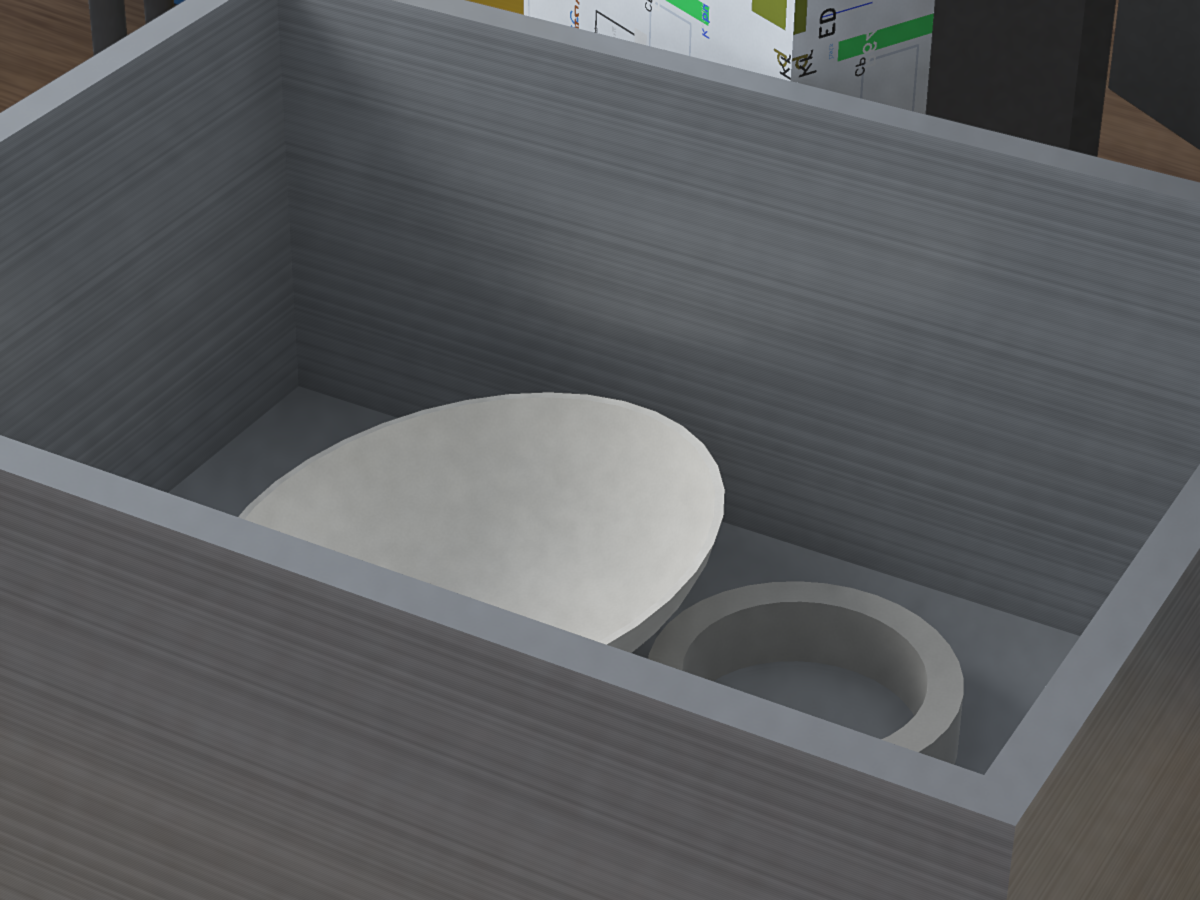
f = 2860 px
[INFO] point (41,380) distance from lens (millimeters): 922
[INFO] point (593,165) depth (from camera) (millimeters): 949
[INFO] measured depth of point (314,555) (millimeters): 690
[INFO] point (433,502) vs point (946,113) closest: point (433,502)
